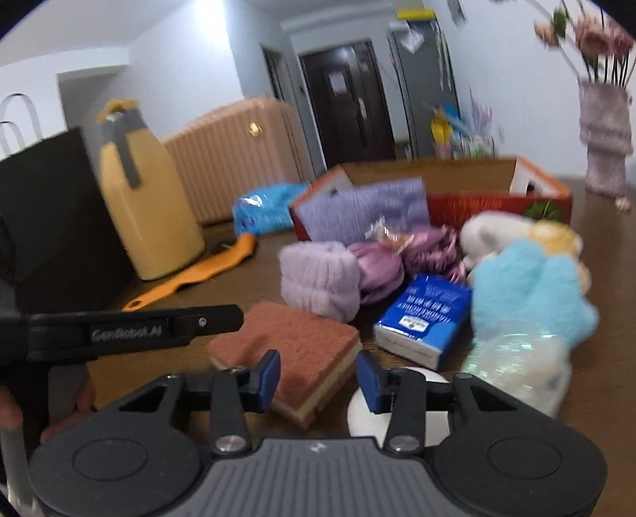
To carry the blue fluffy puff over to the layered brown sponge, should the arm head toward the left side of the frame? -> Yes.
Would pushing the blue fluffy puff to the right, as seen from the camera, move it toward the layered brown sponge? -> No.
